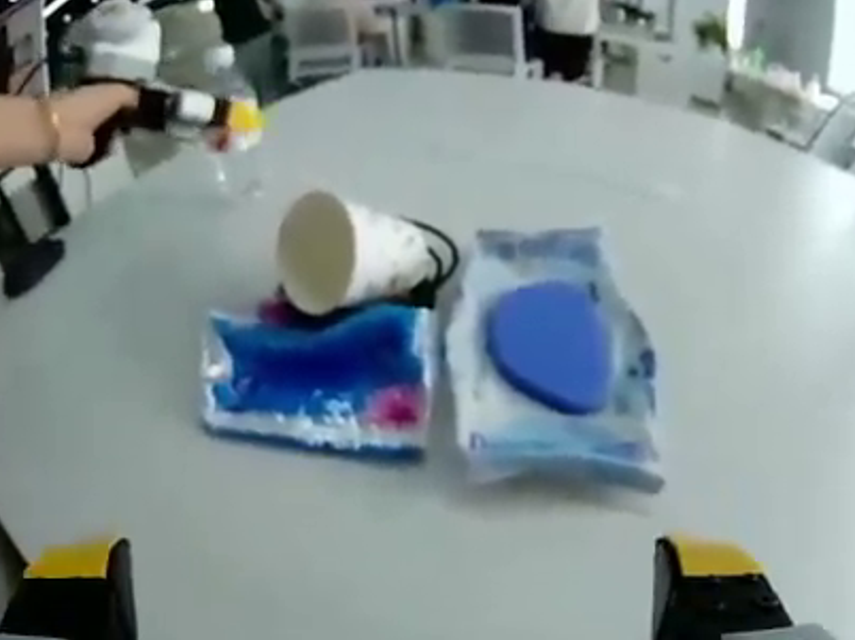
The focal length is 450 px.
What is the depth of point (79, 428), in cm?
25.1
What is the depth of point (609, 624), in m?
0.150
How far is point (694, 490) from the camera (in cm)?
18.7
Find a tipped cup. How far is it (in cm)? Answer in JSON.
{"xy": [345, 247], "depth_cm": 24.1}
